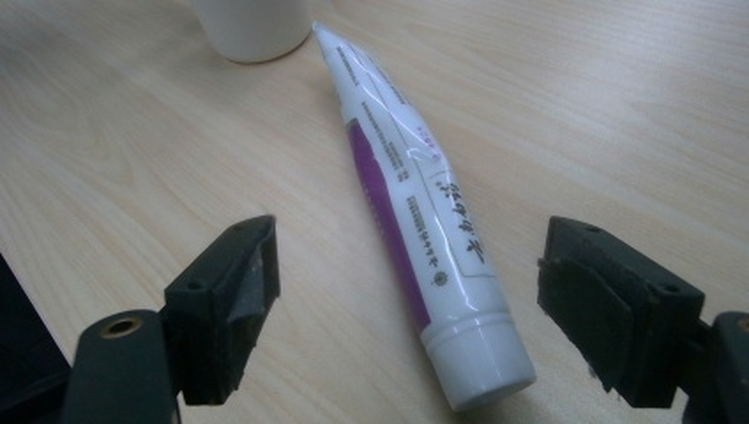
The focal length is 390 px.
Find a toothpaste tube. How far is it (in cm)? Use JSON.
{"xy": [472, 341], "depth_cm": 11.3}
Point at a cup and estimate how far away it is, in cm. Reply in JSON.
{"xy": [257, 30], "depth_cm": 22.7}
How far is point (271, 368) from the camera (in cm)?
13.9
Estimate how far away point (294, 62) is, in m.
0.25
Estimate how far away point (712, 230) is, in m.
0.15
